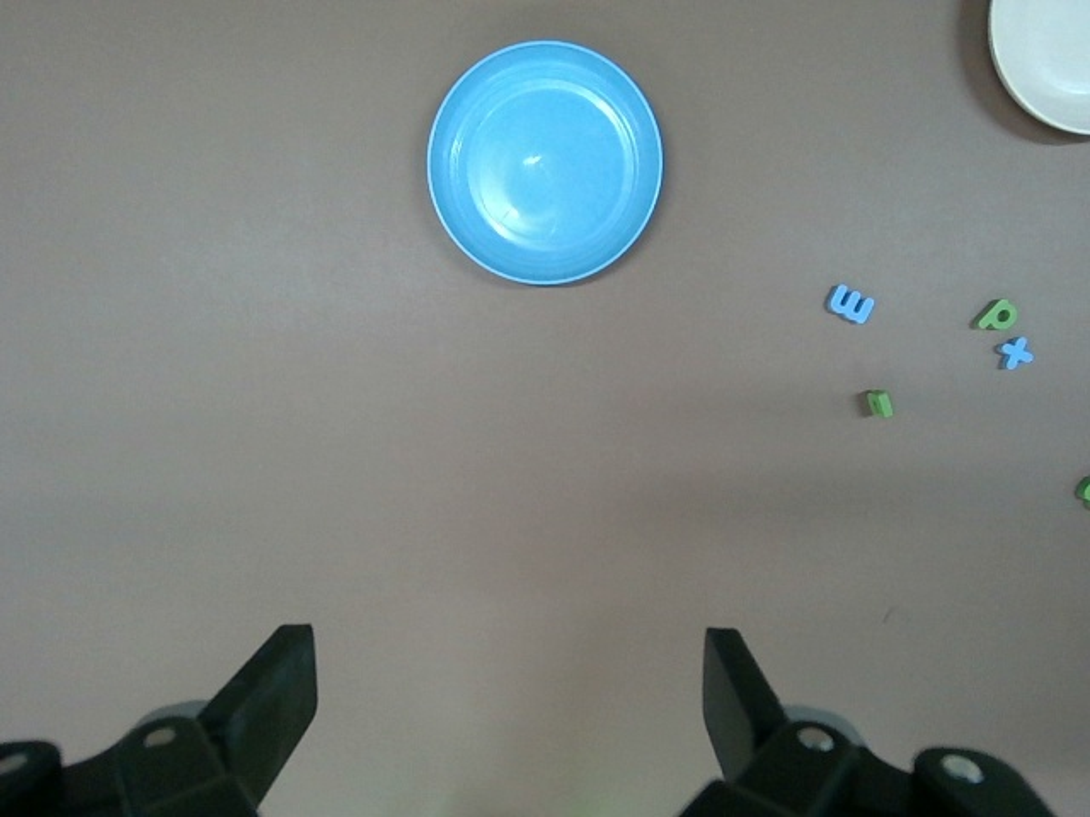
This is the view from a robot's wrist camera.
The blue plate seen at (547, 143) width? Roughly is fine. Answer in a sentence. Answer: Measured across, the blue plate seen at (547, 143) comes to 20 centimeters.
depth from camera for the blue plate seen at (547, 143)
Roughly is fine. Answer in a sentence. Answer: Along the camera's viewing axis, the blue plate seen at (547, 143) is 57 centimeters out.
